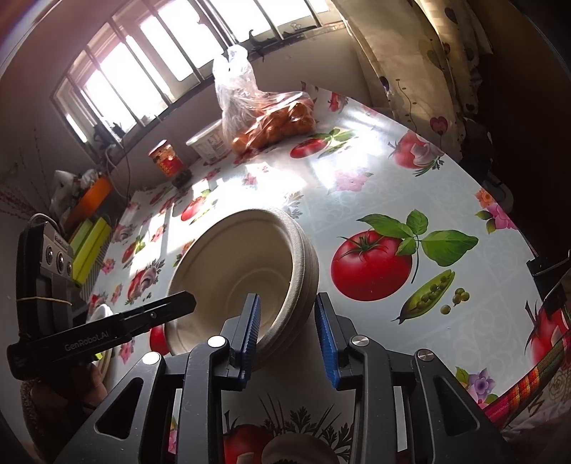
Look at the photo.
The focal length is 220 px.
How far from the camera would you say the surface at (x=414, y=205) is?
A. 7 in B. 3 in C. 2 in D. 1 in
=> A
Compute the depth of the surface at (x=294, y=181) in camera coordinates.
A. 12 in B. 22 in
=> A
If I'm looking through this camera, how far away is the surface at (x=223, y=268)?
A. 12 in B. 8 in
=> B
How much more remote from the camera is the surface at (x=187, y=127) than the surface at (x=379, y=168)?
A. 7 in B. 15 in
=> B
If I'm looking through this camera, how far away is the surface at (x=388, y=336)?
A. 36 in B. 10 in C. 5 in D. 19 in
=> C
